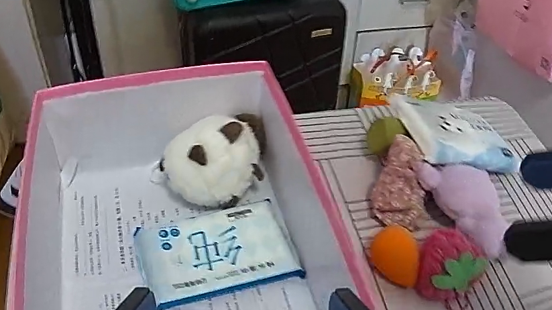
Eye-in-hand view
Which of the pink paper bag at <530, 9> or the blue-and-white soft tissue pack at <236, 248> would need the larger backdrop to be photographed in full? the pink paper bag
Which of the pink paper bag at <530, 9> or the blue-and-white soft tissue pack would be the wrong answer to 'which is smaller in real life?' the pink paper bag
